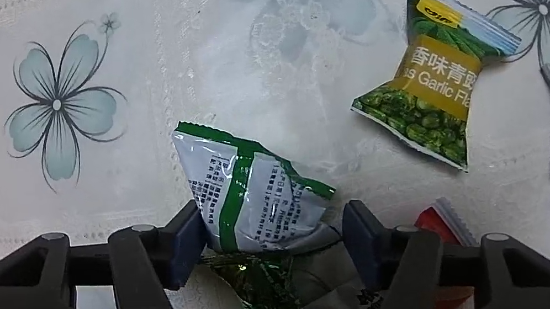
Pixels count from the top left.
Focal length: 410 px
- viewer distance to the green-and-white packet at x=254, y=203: 14 cm
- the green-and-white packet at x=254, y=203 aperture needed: 5 cm
